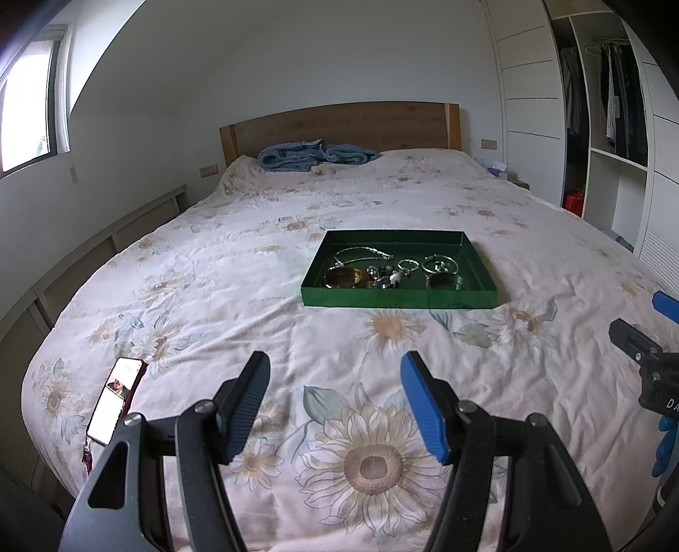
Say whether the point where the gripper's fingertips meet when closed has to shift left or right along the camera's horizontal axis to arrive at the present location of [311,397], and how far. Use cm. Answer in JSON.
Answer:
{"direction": "left", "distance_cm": 2.7}

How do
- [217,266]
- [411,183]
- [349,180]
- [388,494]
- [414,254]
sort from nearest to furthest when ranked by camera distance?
[388,494] → [414,254] → [217,266] → [411,183] → [349,180]

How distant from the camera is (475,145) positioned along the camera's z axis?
1.746 metres

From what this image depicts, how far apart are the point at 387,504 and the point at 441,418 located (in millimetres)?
162

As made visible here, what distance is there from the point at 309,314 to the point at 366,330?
0.301 feet

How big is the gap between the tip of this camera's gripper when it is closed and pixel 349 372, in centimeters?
16.9

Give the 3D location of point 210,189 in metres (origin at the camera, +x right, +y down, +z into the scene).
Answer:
(-1.067, -0.820, 1.924)

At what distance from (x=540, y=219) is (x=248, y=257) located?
2.872 feet

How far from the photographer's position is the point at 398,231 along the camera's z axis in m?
0.532

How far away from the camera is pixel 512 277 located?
395 mm

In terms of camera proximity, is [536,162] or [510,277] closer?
[510,277]

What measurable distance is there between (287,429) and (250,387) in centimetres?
18.1

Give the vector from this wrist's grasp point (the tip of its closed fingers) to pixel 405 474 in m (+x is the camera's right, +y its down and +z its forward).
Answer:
(0.059, 0.126, 0.044)

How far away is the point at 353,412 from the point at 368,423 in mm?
20

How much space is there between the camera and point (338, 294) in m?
0.380

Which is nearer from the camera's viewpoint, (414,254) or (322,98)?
(414,254)

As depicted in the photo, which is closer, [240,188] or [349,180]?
[349,180]

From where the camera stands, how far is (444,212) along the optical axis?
0.697 m

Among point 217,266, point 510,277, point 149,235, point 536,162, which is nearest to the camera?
point 510,277

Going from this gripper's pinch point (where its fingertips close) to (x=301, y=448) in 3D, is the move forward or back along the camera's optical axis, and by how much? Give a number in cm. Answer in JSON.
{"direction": "forward", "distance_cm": 8.4}

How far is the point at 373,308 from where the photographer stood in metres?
0.377

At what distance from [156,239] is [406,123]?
5.820 feet

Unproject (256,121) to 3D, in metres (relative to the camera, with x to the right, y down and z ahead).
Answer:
(-0.600, -1.240, 1.611)

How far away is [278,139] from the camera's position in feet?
5.518

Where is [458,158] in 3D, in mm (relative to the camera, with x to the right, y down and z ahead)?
(804, -840, 1428)

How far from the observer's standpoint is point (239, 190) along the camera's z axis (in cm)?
138.5

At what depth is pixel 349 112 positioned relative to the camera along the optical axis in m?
1.586
